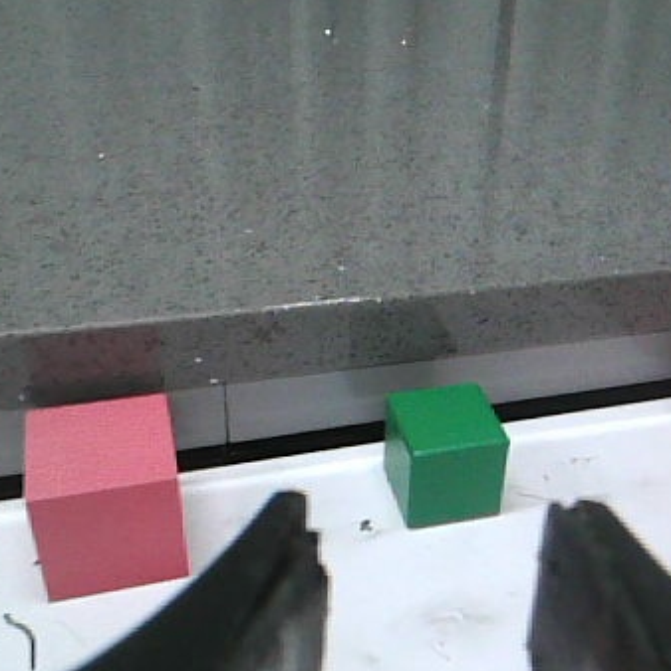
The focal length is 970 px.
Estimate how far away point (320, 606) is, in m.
0.108
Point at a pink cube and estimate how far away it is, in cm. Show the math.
Location: (100, 469)
Opposite edges: (90, 403), (114, 588)
Size in the image = √((114 - 90)² + (588 - 403)²) = 187 px
Actual size ≈ 8.2 cm
Depth = focal length · actual size / size in the image = 970 · 8.2 / 187 = 42.5 cm
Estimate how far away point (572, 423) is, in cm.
55.0
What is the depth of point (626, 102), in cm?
72.8
